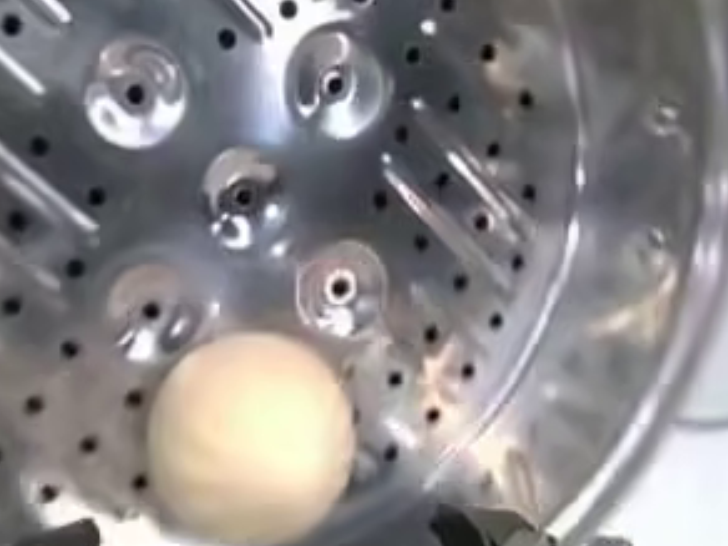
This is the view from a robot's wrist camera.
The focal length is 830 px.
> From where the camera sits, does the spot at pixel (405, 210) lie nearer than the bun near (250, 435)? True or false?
false
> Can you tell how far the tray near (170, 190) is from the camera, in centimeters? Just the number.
28.2
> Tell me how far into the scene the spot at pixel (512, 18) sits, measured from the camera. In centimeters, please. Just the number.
32.3
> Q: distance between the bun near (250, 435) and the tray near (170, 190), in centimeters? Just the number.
8.9
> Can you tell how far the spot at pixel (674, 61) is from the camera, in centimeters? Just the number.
30.0
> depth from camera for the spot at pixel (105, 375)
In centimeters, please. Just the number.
28.2
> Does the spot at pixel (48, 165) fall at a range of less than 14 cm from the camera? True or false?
false
